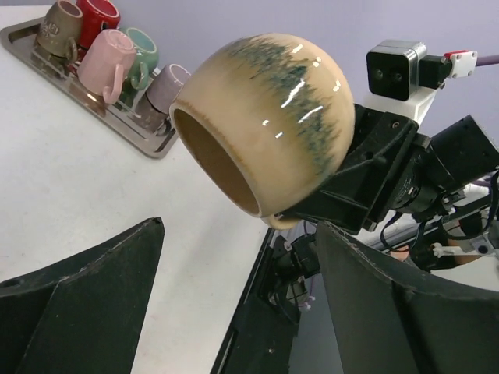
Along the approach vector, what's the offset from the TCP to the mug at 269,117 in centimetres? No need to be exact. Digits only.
5
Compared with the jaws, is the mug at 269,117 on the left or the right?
right
